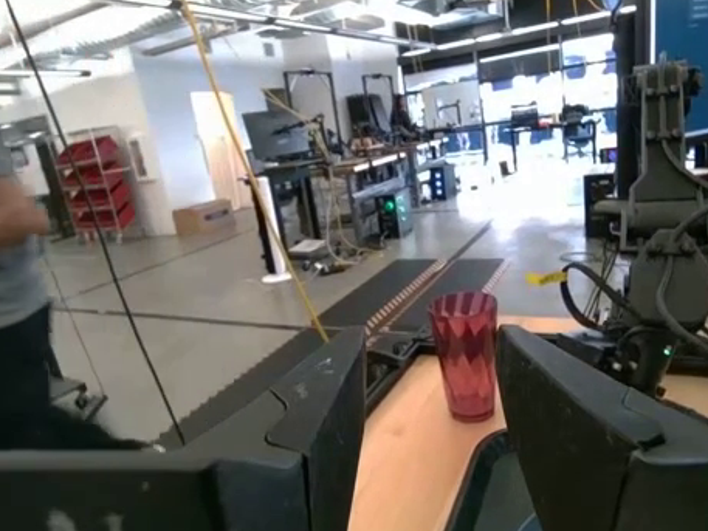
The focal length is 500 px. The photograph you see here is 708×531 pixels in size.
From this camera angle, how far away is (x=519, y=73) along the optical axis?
531.2 centimetres

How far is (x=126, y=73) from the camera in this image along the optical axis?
19.233 feet

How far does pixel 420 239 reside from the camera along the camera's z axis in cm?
492.9

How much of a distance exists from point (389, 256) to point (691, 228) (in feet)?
13.465

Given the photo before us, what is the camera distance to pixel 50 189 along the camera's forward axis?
5.536m

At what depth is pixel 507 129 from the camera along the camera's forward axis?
5415mm

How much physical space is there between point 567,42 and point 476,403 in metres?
5.516

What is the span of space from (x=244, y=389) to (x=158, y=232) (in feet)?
14.112

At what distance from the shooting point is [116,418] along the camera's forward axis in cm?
250.5

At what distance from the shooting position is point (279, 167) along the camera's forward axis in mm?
4398

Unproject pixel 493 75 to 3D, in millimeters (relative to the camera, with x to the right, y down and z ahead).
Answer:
(1531, -2084, 5393)

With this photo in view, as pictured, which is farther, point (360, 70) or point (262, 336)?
point (360, 70)

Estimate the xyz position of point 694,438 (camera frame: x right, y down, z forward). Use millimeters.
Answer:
(41, 21, 57)

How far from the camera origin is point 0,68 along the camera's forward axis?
514.4 centimetres

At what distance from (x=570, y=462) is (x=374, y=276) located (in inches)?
157.33

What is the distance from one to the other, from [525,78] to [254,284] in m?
3.604

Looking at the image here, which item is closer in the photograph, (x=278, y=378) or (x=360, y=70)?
(x=278, y=378)

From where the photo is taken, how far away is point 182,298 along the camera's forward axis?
430.7 cm

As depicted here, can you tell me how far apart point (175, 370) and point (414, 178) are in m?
3.583

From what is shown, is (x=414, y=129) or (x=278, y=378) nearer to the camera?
(x=278, y=378)

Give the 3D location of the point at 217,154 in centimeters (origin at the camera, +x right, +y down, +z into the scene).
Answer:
(-164.6, -135.8, 622.8)
